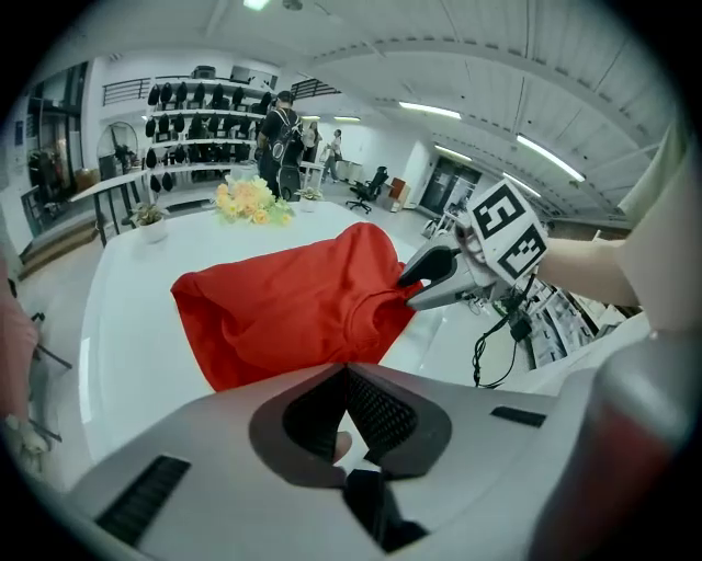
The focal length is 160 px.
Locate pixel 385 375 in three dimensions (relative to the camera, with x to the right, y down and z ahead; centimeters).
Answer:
(2.2, 5.4, 8.5)

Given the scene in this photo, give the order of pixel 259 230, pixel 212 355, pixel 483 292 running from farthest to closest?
pixel 259 230, pixel 483 292, pixel 212 355

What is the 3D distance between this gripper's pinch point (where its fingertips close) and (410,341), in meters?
0.16

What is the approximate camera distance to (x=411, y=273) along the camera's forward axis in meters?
0.25

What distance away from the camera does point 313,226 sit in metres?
0.46

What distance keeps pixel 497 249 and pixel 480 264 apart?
36 millimetres

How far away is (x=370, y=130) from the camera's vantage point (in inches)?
170.43

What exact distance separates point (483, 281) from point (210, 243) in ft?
1.51

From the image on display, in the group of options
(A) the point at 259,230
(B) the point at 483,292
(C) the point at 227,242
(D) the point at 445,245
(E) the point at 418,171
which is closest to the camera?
(B) the point at 483,292

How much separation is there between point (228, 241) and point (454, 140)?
6.39m

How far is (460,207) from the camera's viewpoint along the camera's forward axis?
371.3 cm

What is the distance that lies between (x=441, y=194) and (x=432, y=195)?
368 mm

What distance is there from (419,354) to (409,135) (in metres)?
6.02

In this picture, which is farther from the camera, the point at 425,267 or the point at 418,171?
the point at 418,171

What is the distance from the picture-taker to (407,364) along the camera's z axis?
0.21 m

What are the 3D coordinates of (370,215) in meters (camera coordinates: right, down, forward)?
(0.535, -1.531, 3.711)

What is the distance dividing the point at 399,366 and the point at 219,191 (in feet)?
1.85

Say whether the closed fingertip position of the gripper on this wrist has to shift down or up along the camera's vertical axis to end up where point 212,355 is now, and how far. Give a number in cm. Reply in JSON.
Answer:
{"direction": "down", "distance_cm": 2.7}

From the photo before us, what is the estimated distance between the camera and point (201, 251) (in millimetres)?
254

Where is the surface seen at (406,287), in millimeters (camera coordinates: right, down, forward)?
(98, 13, 264)

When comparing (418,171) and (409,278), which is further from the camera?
(418,171)

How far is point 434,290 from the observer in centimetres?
19.5

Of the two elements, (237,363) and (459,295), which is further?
(459,295)

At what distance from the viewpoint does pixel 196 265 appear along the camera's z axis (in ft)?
0.74

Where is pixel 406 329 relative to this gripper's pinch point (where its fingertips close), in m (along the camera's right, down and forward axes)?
(0.089, 0.028, 0.146)

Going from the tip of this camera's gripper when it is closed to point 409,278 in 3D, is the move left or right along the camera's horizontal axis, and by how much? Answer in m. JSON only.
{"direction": "right", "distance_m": 0.091}

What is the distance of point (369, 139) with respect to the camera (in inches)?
177.14
